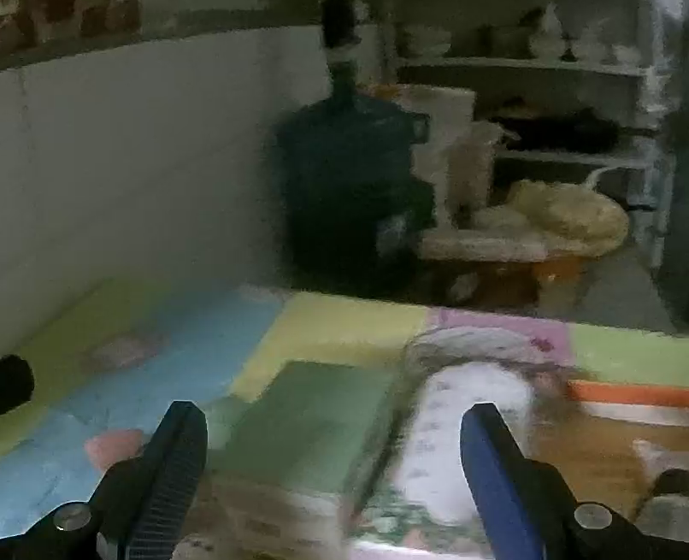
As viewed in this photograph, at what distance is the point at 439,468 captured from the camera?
22.4 centimetres

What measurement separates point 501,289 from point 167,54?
0.743 m

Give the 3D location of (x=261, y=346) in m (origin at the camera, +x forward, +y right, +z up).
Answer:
(0.431, -0.069, -0.055)

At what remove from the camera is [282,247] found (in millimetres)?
1102

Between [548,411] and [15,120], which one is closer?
[548,411]

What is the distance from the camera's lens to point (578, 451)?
0.289m

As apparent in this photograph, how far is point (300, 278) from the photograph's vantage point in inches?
45.50

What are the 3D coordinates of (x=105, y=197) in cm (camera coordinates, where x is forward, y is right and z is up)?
(58.4, -28.8, 10.0)

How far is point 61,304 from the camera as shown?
524mm

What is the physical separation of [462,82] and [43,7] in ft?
5.944

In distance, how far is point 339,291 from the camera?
3.657ft

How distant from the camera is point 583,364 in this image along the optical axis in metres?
0.374

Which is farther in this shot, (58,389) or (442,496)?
(58,389)

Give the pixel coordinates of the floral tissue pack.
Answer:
(452, 451)

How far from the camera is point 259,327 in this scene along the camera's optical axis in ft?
1.505

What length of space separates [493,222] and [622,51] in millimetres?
986

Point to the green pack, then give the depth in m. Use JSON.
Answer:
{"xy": [315, 426], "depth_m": 0.245}

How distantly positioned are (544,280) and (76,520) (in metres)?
0.991

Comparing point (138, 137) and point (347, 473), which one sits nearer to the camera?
point (347, 473)
